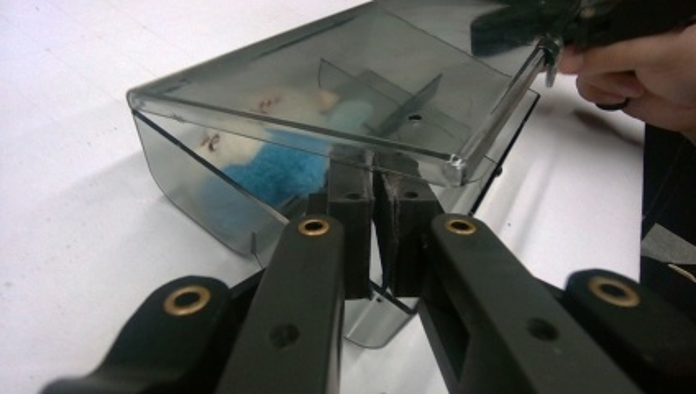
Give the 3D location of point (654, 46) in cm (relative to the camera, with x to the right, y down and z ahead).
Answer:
(18.3, -8.9, 21.0)

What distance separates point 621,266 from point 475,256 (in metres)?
0.185

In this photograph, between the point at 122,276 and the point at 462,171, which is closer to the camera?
the point at 462,171

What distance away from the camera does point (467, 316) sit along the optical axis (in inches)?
2.41

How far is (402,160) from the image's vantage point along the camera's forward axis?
97 millimetres

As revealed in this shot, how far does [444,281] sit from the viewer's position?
71mm

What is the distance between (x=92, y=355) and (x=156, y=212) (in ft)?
0.195

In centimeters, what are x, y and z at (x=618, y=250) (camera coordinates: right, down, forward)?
(15.9, 3.2, 20.6)

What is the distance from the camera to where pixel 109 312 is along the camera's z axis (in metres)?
0.124

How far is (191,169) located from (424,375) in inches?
4.54

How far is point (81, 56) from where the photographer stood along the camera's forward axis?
0.208 metres

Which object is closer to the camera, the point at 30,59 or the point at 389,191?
the point at 389,191

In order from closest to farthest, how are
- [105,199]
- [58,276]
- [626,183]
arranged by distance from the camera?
1. [58,276]
2. [105,199]
3. [626,183]

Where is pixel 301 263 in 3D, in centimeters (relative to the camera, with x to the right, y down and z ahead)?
(-0.9, 1.3, 6.7)

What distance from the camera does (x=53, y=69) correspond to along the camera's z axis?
0.195 m

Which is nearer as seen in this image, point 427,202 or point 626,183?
point 427,202

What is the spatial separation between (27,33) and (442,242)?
0.891 ft

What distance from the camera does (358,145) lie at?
100mm

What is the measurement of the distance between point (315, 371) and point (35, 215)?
15.2 cm

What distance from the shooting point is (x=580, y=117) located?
1.004ft

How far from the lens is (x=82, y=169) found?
15.8cm

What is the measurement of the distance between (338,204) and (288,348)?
40 mm

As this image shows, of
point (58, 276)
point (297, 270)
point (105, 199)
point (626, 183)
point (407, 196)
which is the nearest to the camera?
point (297, 270)
